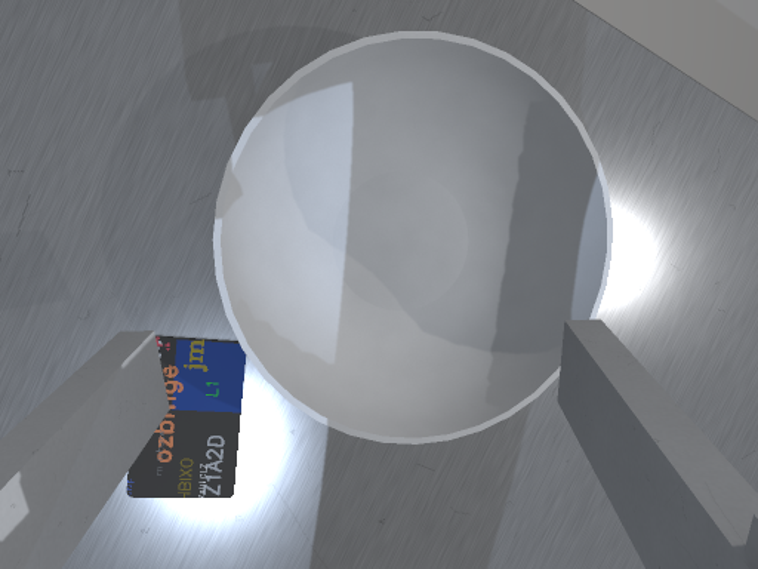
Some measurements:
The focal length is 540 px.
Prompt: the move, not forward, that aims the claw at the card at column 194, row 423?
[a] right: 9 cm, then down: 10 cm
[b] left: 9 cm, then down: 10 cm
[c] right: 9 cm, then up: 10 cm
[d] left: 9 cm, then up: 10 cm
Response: [b] left: 9 cm, then down: 10 cm

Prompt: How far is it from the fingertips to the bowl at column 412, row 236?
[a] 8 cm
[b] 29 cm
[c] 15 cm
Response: [c] 15 cm

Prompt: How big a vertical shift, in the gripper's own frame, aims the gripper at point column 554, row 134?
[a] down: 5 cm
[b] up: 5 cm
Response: [b] up: 5 cm

